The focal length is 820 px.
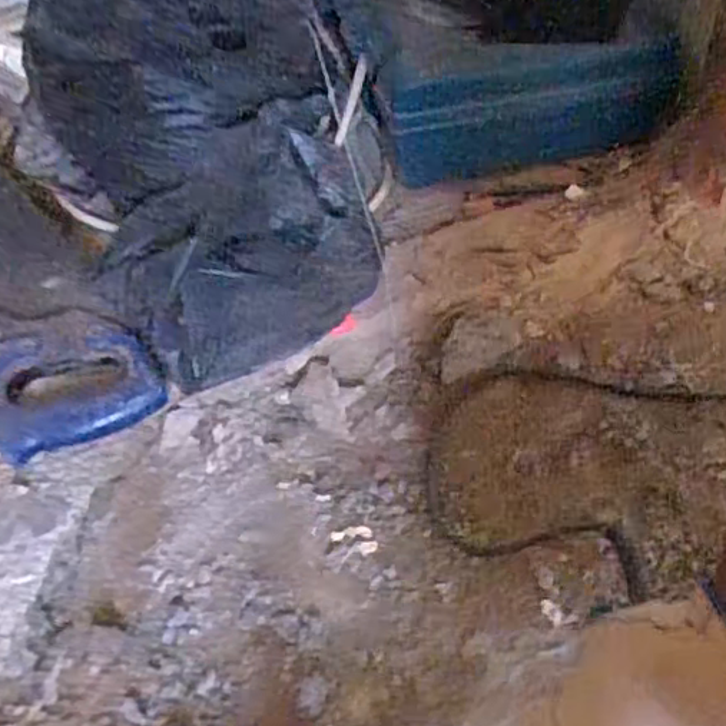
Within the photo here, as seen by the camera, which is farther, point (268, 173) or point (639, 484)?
point (268, 173)

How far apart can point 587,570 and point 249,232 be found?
399mm

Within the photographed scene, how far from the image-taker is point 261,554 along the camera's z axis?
0.667 metres

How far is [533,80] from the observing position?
2.612 feet

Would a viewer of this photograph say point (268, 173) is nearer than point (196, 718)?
No

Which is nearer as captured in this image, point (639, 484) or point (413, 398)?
point (639, 484)

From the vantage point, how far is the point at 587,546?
0.620 m

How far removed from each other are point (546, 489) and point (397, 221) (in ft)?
1.117

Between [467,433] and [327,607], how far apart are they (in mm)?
185

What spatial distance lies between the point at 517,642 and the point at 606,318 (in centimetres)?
31.1

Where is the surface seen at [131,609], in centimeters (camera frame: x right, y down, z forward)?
(-16.7, 18.6, 65.4)

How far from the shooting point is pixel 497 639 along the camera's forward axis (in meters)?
0.595

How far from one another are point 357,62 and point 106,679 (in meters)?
0.580

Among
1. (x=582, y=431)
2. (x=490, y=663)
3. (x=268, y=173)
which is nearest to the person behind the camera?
(x=490, y=663)

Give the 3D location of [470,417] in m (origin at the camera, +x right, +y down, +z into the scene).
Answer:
(0.096, 0.048, 0.709)

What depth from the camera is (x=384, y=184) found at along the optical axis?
33.64 inches

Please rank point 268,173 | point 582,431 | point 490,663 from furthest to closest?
point 268,173 > point 582,431 > point 490,663

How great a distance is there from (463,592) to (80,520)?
298mm

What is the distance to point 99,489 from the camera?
27.89 inches

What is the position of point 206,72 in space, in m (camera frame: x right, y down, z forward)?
(-0.125, -0.246, 0.745)

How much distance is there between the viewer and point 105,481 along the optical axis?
0.705 metres

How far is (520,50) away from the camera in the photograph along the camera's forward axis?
77.4 cm

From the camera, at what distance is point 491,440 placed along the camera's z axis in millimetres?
692
